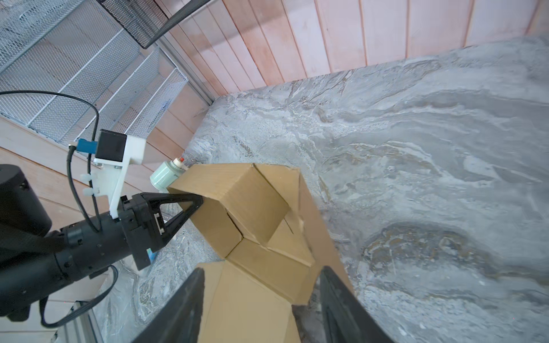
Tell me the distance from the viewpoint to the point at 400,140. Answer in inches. The depth is 11.7 in.
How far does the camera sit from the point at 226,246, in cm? Close to 33.0 cm.
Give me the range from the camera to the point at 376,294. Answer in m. 0.224 m, roughly.
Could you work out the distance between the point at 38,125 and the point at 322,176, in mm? About 640 mm.
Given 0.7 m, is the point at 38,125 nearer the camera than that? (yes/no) Yes
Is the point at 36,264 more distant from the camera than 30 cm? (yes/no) No
